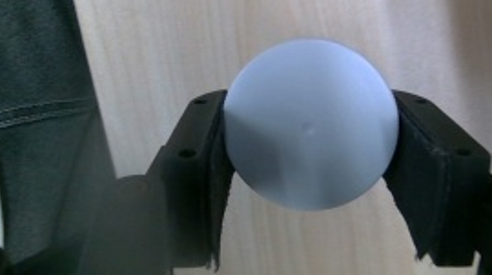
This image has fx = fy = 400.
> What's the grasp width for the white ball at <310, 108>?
About 3.9 cm, judging by the image.
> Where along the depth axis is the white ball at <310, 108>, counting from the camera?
Close to 8.9 cm.
